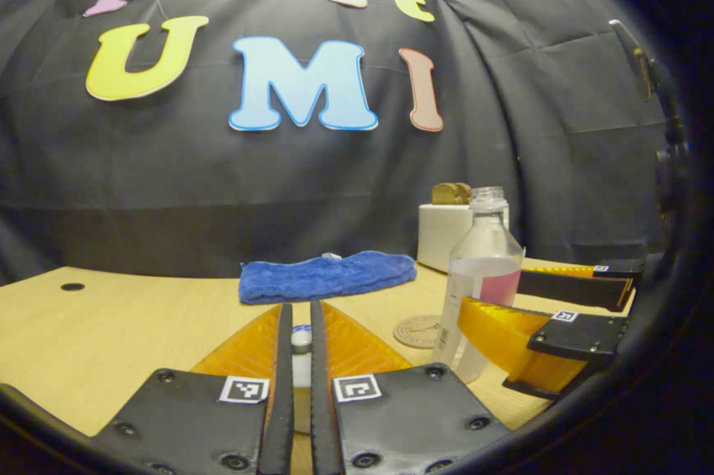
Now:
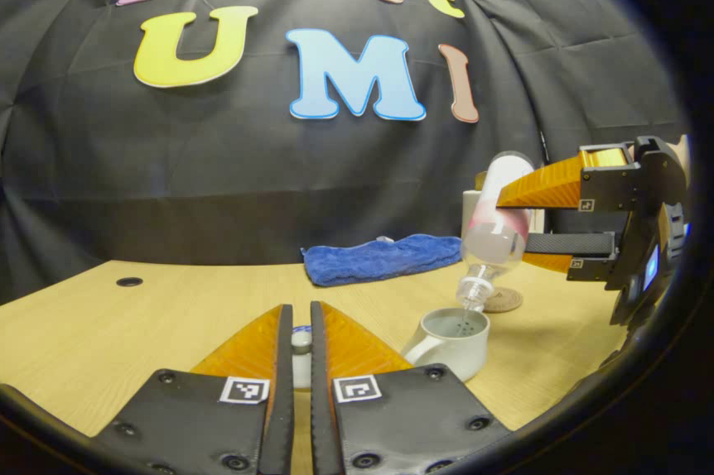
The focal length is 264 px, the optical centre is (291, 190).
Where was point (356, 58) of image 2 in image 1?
[304, 65]
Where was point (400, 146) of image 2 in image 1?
[349, 158]
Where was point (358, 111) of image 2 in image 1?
[301, 121]
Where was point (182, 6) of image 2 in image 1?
[140, 17]
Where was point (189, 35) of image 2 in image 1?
[140, 47]
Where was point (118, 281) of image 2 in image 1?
[62, 286]
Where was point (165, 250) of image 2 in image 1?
[110, 260]
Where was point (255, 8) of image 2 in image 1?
[206, 18]
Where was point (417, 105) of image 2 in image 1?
[369, 113]
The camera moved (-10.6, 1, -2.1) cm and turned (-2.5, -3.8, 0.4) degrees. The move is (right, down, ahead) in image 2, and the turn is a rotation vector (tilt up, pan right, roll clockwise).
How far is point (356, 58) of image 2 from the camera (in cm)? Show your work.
Match in image 1: (304, 65)
Lens distortion: too large to triangulate
Depth ≈ 64.6 cm
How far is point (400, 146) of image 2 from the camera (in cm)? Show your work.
Match in image 1: (349, 158)
Lens distortion: too large to triangulate
Depth ≈ 65.5 cm
